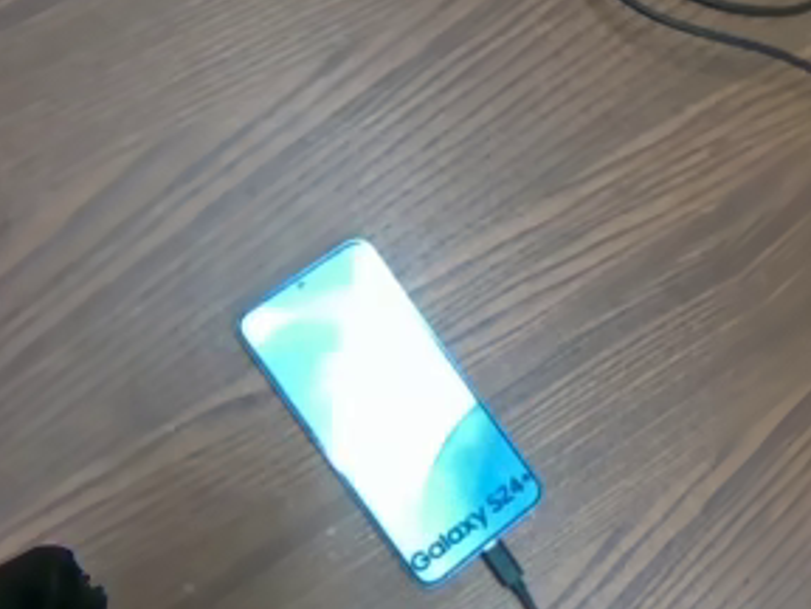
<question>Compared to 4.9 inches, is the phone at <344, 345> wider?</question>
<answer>no</answer>
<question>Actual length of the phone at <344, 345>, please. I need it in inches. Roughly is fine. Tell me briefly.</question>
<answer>Somewhere around 6 inches.</answer>
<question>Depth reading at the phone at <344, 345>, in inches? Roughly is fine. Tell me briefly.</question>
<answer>17 inches from the camera.</answer>
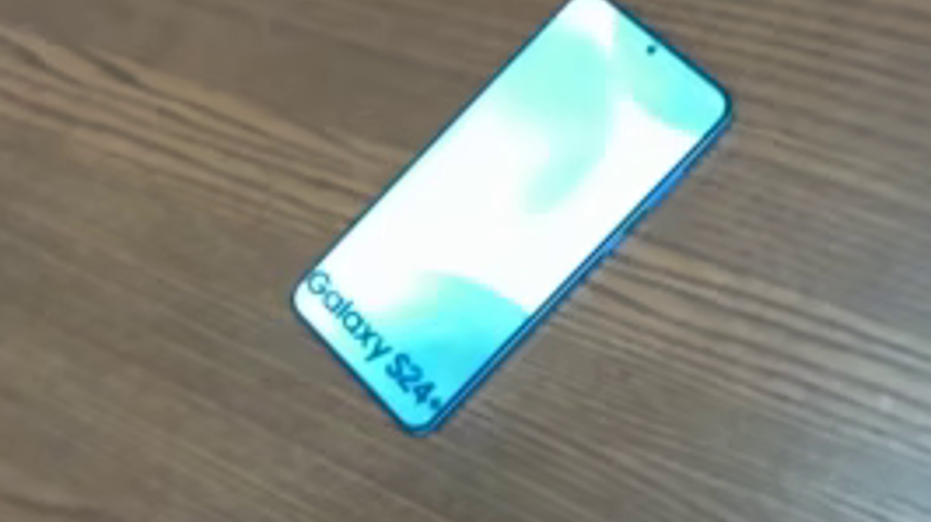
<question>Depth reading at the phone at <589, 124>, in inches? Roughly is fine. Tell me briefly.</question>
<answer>16 inches from the camera.</answer>
